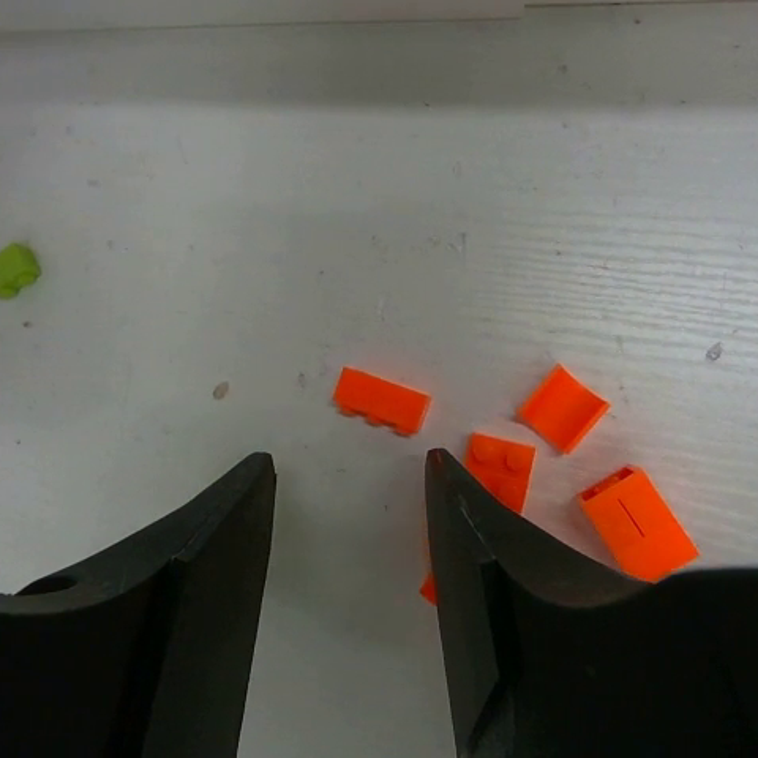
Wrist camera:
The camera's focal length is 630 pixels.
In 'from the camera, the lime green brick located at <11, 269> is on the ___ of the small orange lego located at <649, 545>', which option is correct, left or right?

left

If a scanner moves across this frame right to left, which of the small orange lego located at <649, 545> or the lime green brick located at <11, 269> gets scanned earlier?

the small orange lego

